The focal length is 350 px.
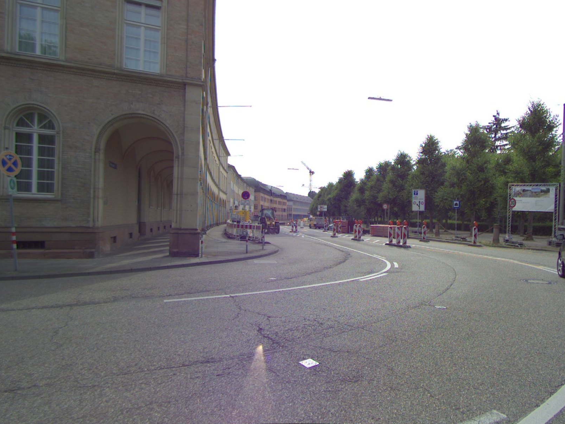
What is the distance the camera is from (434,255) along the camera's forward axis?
14.3m

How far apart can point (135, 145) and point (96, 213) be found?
6752mm

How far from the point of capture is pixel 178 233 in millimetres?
12315

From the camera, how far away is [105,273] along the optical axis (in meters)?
9.11

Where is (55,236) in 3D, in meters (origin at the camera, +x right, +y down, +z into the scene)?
(-7.13, 0.74, 11.35)

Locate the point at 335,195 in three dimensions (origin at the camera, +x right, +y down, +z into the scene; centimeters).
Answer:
(1167, -332, 7463)

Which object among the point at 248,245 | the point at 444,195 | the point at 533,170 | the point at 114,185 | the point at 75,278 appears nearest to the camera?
the point at 75,278

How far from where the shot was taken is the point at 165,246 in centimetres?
1461

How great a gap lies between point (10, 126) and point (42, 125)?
82 cm

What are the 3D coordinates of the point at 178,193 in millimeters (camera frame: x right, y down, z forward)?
(-3617, -618, 12432)

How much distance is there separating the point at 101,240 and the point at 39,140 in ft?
12.0

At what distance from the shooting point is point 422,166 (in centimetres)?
4006

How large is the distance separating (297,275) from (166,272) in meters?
3.46

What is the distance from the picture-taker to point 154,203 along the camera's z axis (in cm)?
2516

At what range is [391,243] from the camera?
2101 cm

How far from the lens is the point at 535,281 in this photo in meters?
8.24

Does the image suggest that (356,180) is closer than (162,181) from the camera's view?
No

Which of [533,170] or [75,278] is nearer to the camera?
[75,278]

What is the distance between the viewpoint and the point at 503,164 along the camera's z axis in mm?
27234

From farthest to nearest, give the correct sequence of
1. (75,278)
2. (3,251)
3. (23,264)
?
(3,251) → (23,264) → (75,278)

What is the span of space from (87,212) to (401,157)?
42680 millimetres

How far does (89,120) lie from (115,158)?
2.89 m
